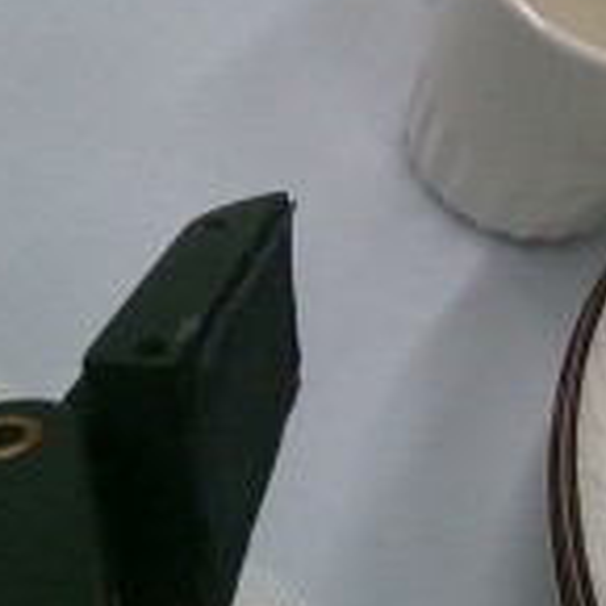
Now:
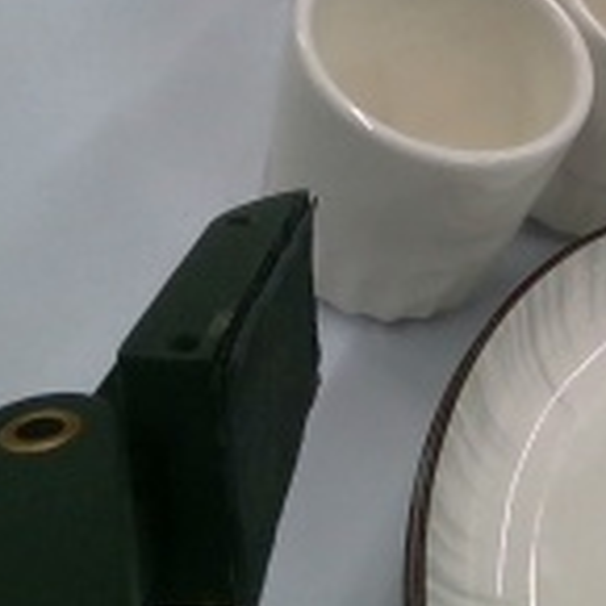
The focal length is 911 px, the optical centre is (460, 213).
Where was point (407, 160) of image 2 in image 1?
[576, 66]
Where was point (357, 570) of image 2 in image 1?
[488, 466]
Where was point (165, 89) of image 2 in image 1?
[314, 9]
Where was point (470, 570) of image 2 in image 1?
out of view
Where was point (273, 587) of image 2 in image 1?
[410, 472]
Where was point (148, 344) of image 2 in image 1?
on the gripper
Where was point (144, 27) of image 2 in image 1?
out of view
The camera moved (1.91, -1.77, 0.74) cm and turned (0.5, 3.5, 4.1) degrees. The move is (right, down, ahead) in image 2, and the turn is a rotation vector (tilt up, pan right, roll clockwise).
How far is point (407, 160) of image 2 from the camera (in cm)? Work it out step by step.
Match in image 1: (576, 66)
Lens distortion: small
Without the rotation = (576, 66) rotated by (-0.5, -3.5, -4.1) degrees = (509, 69)
Disparity in x = 509 - 407 = 102 px
Pixels from centre = 509 - 460 = 49 px
Depth = (focal length * move right - pixels from centre * move ahead) / disparity = (911 * 1.91 - 49 * 0.74) / 102 = (1740.01 - 36.26) / 102 = 1703.75 / 102 = 16.7 cm
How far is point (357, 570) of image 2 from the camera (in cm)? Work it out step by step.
Match in image 1: (488, 466)
Lens distortion: small
Without the rotation = (488, 466) rotated by (-0.5, -3.5, -4.1) degrees = (451, 474)
Disparity in y = 474 - 570 = -96 px
Pixels from centre = 474 - 213 = 261 px
Depth = (focal length * move down - pixels from centre * move ahead) / disparity = (911 * (-1.77) - 261 * 0.74) / (-96) = (-1612.47 - 193.14) / (-96) = -1805.61 / (-96) = 18.8 cm
